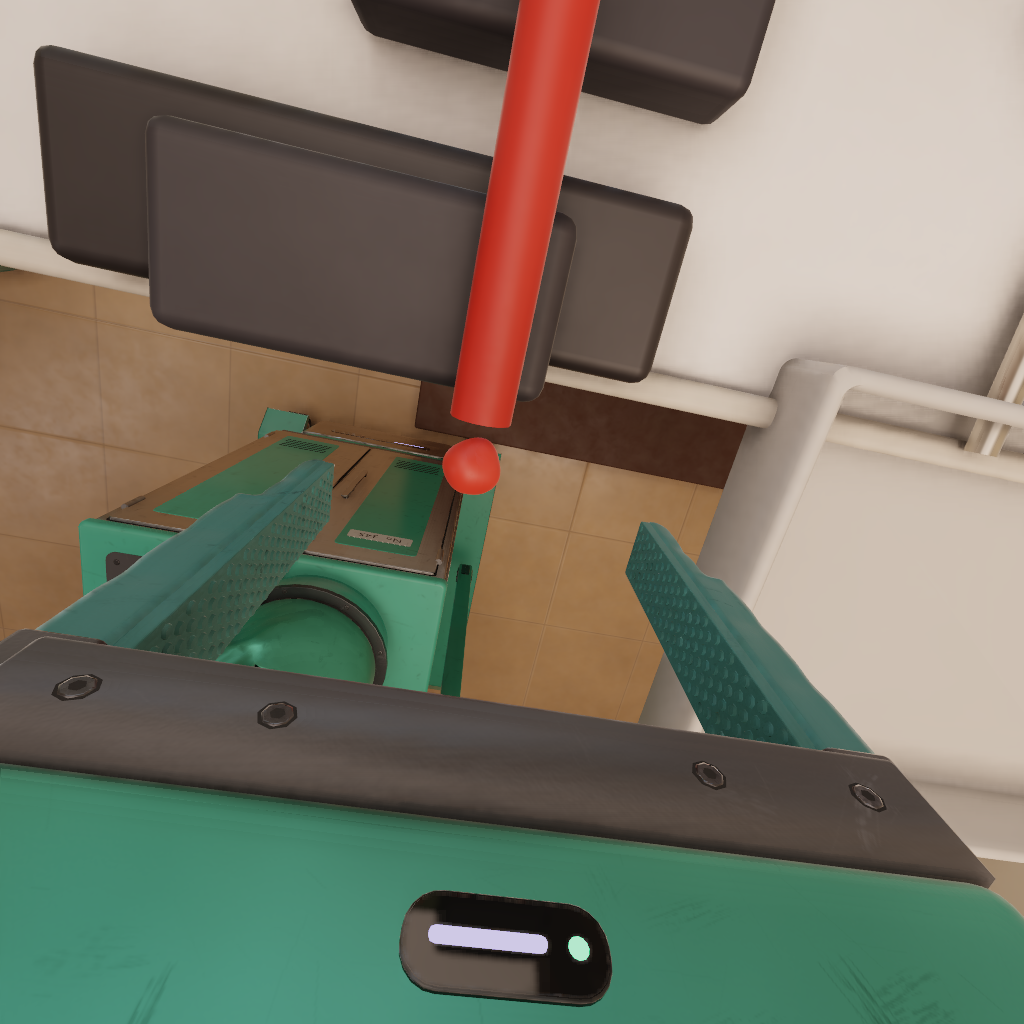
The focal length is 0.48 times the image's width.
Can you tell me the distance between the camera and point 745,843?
63 millimetres

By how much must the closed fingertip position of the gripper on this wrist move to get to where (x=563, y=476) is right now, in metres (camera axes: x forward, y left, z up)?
(1.156, -0.144, 0.096)

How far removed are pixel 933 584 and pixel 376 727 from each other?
508 mm

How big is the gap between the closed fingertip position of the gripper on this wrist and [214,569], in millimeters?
109

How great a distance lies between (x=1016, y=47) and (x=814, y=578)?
33.9cm

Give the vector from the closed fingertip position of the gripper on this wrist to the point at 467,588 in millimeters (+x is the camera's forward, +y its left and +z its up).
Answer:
(889, 83, -157)

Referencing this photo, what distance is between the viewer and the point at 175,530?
588 mm

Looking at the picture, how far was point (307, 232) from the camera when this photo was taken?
0.796 feet

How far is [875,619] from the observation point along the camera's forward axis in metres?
0.435

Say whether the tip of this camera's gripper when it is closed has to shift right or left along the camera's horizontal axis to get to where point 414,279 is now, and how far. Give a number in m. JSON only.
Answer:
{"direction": "left", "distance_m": 0.037}

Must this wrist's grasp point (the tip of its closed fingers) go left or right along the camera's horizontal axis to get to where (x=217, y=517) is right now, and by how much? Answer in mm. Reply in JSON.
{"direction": "left", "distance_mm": 67}

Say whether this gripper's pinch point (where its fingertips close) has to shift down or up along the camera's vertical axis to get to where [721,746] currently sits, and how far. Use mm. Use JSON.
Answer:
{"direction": "down", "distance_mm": 32}

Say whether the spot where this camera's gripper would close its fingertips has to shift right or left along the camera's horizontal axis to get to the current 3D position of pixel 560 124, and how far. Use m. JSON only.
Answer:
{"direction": "right", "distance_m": 0.029}

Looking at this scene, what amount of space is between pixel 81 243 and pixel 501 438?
1065 mm

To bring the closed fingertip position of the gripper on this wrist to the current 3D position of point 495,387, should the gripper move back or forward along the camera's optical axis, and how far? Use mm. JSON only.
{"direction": "forward", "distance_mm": 28}

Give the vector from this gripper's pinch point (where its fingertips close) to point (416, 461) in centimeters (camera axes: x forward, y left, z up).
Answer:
(82.6, 17.9, 10.3)

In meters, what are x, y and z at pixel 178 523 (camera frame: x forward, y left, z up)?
(0.598, 0.381, -0.013)

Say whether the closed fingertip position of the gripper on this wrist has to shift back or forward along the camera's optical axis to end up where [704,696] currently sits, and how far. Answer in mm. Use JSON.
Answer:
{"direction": "back", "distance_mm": 72}

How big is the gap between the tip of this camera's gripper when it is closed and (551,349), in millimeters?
112

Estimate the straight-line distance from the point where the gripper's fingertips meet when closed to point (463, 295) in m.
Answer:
0.119
